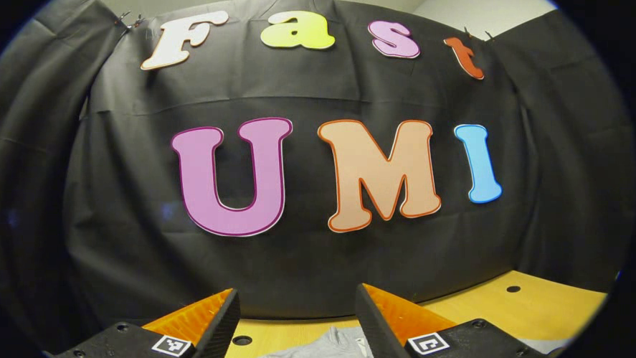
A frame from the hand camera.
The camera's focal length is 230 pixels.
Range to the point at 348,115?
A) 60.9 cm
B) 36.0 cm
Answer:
A)
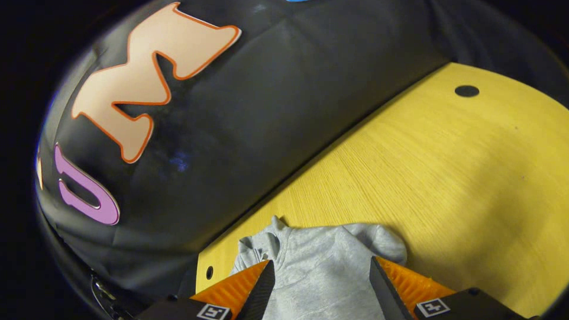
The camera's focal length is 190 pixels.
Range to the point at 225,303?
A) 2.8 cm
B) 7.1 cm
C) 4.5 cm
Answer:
B)
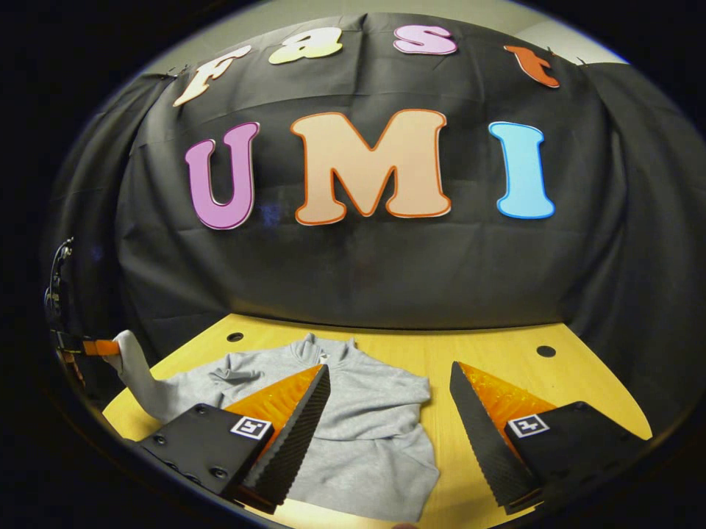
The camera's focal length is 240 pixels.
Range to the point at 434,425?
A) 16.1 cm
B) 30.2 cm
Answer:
B)
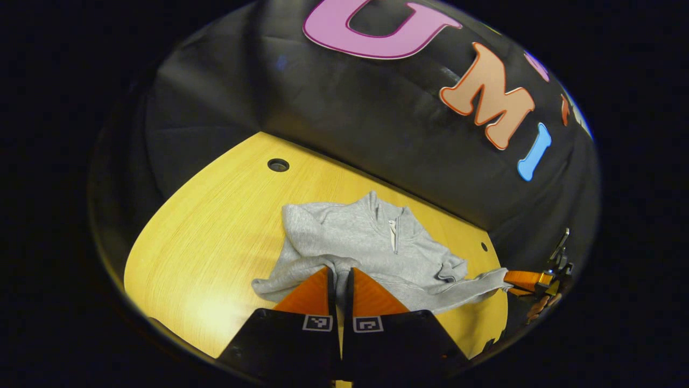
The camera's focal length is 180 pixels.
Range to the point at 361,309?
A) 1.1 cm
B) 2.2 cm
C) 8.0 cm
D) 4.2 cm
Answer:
C)
